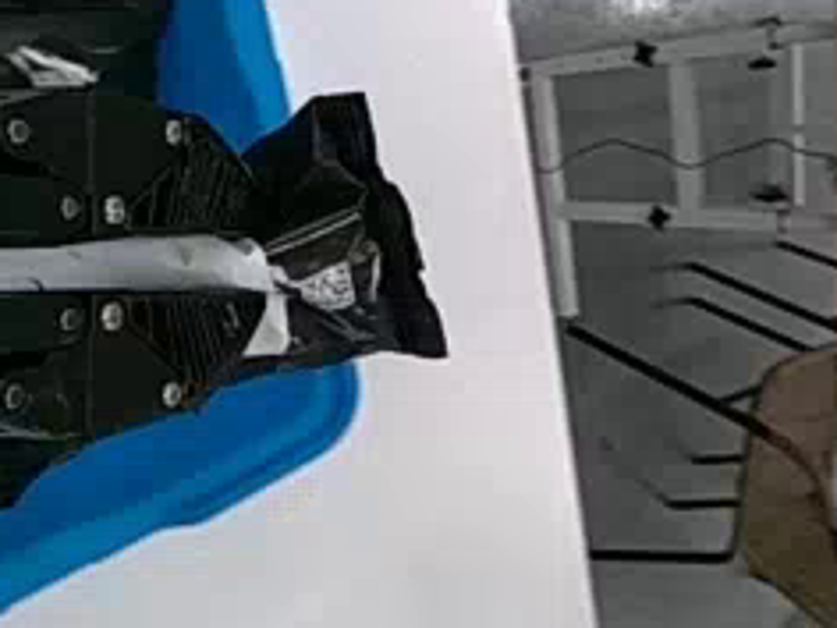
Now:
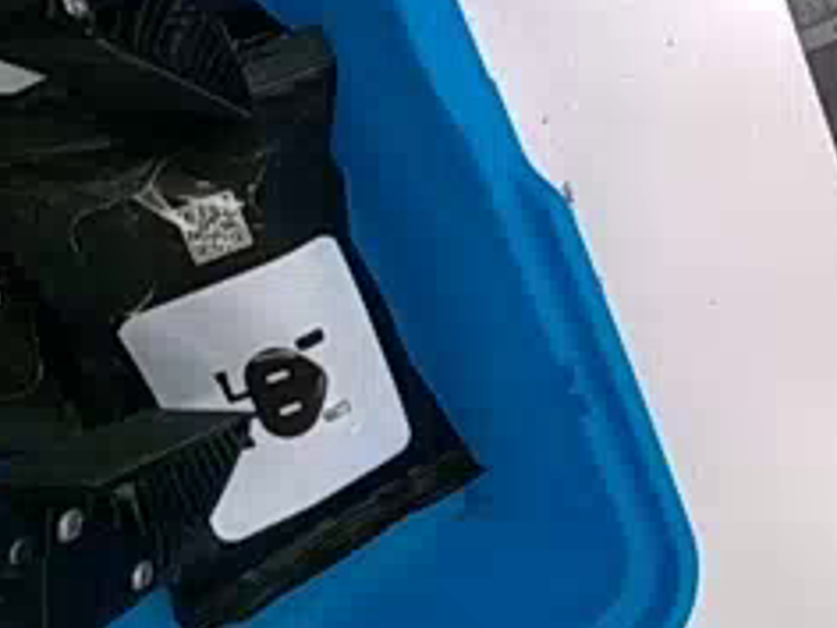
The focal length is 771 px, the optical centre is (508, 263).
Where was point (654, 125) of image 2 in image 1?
[398, 108]
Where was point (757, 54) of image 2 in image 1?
[485, 74]
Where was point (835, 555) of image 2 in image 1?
[475, 445]
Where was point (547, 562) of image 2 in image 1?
[258, 391]
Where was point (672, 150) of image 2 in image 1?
[408, 129]
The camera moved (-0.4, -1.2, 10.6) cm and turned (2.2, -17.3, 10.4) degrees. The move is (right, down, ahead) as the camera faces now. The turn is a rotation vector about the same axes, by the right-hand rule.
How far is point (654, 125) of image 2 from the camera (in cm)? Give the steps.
Same point in image 1: (398, 108)
Lens distortion: small
With the camera's turn undone = (398, 108) rotated by (-2.2, 17.3, -10.4) degrees = (608, 140)
Parallax in x = 608 − 654 = -46 px
Pixels from centre = 608 − 508 = 100 px
Depth = (focal length × move right − pixels from centre × move ahead) ÷ parallax = (771 × (-0.4) − 100 × 10.6) ÷ (-46) = (-308.4 − 1060) ÷ (-46) = -1368.4 ÷ (-46) = 29.7 cm
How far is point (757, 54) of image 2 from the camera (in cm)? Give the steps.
Same point in image 1: (485, 74)
Lens distortion: small
With the camera's turn undone = (485, 74) rotated by (-2.2, 17.3, -10.4) degrees = (688, 86)
Parallax in x = 688 − 757 = -69 px
Pixels from centre = 688 − 508 = 180 px
Depth = (focal length × move right − pixels from centre × move ahead) ÷ parallax = (771 × (-0.4) − 180 × 10.6) ÷ (-69) = (-308.4 − 1908) ÷ (-69) = -2216.4 ÷ (-69) = 32.1 cm
